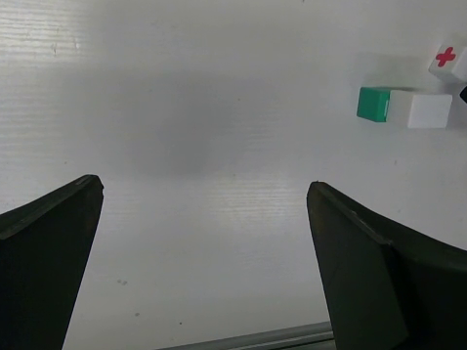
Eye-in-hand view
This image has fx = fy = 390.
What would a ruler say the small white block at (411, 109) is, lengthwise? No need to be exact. 52 millimeters
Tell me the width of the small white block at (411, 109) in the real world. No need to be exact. 31 millimeters
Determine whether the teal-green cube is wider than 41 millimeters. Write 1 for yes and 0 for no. 0
